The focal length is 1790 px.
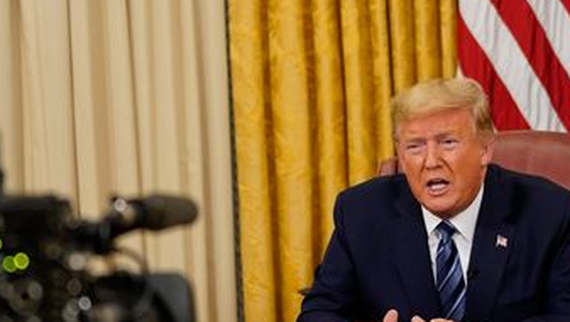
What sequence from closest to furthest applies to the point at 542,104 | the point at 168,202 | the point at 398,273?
the point at 168,202 → the point at 398,273 → the point at 542,104

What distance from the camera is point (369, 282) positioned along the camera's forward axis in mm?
3806

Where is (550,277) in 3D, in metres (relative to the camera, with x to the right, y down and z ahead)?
(0.56, 0.25, 3.75)

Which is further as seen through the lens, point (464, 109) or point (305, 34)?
point (305, 34)

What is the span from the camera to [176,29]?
5.60 meters

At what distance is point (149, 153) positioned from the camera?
5614 millimetres

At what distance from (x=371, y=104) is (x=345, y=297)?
1628 mm

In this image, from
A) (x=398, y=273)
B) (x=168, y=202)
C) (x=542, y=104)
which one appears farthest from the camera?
(x=542, y=104)

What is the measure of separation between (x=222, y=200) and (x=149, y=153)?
275 mm

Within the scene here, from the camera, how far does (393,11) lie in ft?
17.5

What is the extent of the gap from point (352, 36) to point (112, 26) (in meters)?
0.78

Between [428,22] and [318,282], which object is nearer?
[318,282]

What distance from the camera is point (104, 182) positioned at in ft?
18.6

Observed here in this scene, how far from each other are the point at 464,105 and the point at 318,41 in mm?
1616

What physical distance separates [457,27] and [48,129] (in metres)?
1.34

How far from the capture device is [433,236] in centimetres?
383

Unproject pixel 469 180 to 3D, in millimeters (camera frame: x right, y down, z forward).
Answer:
(393, 41, 3801)

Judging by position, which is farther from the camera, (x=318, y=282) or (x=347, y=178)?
(x=347, y=178)

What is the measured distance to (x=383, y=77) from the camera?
5.36 meters

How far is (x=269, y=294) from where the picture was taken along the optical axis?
5445 millimetres

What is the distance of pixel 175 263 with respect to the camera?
5555mm

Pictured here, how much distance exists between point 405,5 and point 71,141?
3.76 ft

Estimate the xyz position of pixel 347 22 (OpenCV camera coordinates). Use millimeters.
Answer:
(188, -413, 5368)
